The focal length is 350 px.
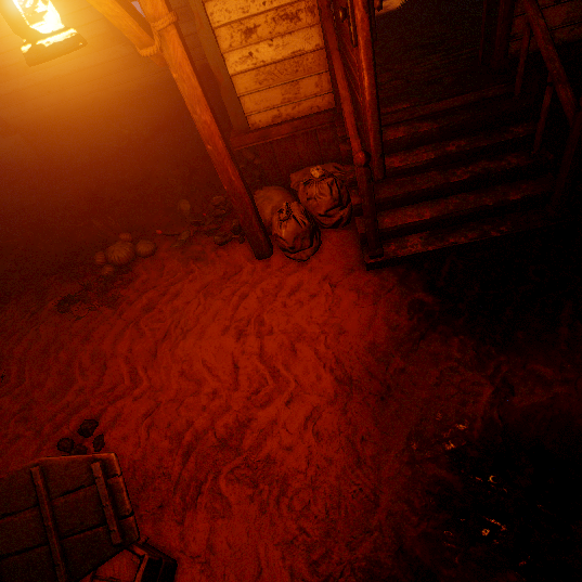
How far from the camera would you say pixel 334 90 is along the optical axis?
11.6ft

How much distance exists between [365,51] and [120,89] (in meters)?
7.18

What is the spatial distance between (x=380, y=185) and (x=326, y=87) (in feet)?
4.20

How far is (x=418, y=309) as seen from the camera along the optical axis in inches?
115

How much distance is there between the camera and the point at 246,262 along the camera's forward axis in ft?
12.9

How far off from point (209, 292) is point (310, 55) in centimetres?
268

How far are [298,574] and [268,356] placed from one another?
4.82 ft

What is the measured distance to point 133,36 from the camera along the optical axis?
223 cm

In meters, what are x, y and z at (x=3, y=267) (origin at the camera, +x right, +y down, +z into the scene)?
(-4.42, -0.39, 5.51)

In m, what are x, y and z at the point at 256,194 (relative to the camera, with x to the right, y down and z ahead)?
(-0.43, -1.23, 4.34)

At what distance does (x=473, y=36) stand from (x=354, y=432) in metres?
5.02

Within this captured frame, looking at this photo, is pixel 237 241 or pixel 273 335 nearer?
pixel 273 335

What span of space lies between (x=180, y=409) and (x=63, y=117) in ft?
25.6

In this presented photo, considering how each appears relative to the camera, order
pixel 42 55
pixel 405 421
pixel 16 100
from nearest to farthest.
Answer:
pixel 42 55, pixel 405 421, pixel 16 100

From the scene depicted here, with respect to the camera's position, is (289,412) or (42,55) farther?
(289,412)

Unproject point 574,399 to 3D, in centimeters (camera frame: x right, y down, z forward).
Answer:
(180, 68, 218)

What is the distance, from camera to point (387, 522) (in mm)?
2047

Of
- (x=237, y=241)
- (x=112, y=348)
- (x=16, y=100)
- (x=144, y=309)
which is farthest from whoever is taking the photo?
(x=16, y=100)

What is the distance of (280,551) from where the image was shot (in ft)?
6.96

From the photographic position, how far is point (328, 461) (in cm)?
236

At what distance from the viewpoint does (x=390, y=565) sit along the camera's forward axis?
1.93 m

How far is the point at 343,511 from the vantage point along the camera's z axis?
7.08ft

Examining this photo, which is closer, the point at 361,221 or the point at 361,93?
the point at 361,93
